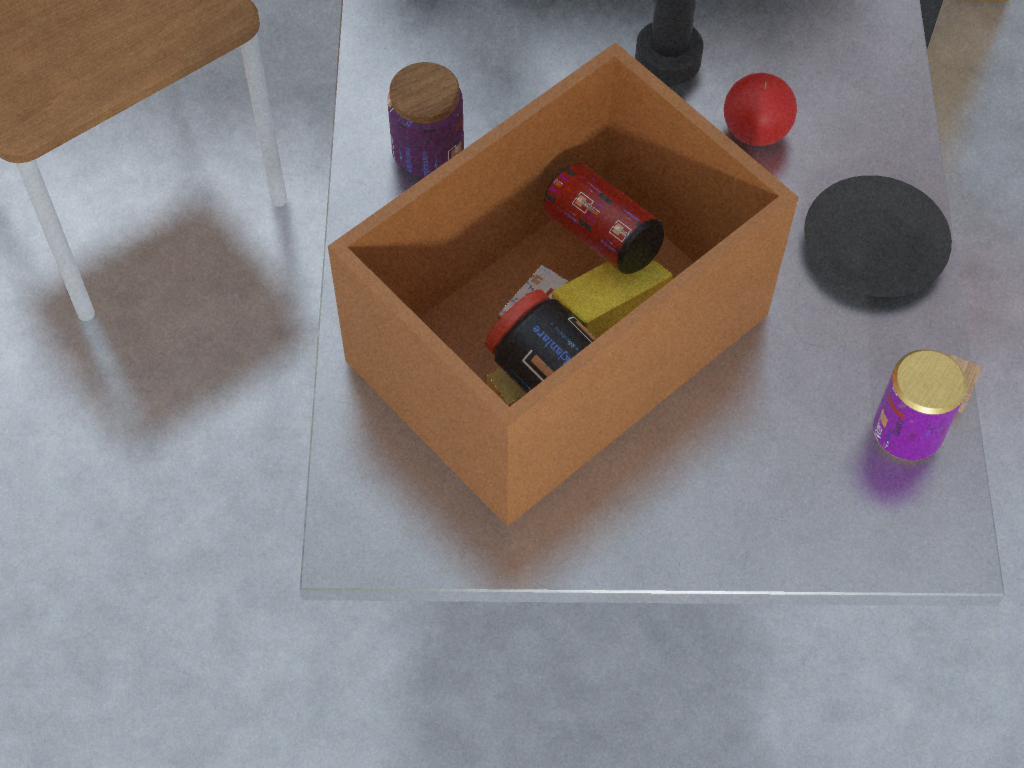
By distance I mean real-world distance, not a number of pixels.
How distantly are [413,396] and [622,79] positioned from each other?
1.295 ft

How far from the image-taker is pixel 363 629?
2.57 m

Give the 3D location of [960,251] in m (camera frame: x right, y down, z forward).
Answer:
(0.757, -0.224, 2.910)

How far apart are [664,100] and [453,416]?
0.39 meters

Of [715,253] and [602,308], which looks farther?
[602,308]

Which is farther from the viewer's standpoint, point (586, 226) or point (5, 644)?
point (5, 644)

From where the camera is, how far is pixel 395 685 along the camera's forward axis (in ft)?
8.30

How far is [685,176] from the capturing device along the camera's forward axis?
1.80 metres

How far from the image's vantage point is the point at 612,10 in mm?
2084

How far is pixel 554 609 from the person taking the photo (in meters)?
2.59

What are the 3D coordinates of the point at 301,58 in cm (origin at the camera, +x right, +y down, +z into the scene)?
(-37.9, -58.6, 310.4)

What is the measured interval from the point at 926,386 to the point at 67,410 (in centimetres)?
153.2

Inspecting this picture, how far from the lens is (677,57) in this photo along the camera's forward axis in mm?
2004

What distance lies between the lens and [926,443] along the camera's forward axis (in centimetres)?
175.1

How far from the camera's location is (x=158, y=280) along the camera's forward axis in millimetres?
2871

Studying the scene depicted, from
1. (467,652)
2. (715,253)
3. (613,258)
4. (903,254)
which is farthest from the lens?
(467,652)

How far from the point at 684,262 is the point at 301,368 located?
3.412 feet
